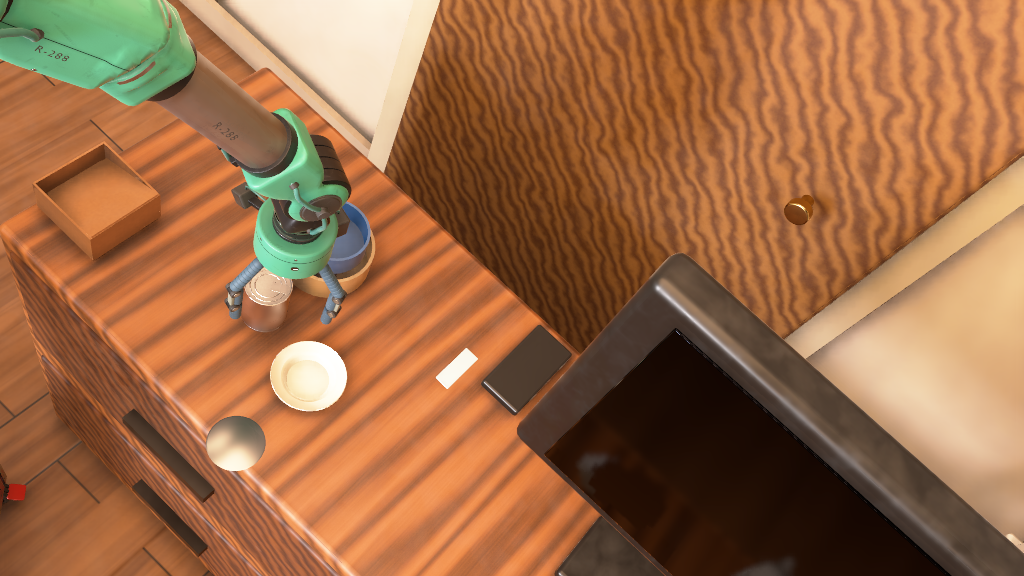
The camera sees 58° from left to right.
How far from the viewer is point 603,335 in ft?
3.201

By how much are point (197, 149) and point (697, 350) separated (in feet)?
3.152

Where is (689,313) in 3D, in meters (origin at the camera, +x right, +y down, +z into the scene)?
(0.165, 0.024, 0.867)

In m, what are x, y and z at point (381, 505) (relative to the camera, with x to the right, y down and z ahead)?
(-0.185, 0.308, 1.320)

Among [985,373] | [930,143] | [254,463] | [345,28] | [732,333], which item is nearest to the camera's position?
[732,333]

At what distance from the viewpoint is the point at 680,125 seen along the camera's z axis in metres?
1.680

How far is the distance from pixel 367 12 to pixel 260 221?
1.171 m

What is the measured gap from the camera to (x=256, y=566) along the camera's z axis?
1.608 m

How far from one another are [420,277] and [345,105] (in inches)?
43.33

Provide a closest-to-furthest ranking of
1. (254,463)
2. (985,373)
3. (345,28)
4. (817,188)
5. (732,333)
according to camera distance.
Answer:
(732,333), (254,463), (817,188), (985,373), (345,28)

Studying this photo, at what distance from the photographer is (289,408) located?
134.6 centimetres

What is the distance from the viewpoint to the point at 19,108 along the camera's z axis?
90.60 inches

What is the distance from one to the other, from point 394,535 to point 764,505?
560mm

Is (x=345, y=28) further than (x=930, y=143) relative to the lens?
Yes

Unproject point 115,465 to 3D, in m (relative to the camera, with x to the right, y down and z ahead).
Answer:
(-0.788, 0.353, 1.855)

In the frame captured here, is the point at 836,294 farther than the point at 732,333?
Yes

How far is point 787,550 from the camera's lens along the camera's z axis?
98.4 centimetres

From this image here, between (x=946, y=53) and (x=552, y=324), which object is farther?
(x=552, y=324)

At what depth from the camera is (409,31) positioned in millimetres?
2045

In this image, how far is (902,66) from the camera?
135.2cm

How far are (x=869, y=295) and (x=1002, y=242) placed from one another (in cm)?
24.3

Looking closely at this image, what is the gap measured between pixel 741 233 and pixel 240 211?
0.898 metres

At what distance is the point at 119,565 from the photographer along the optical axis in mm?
1894
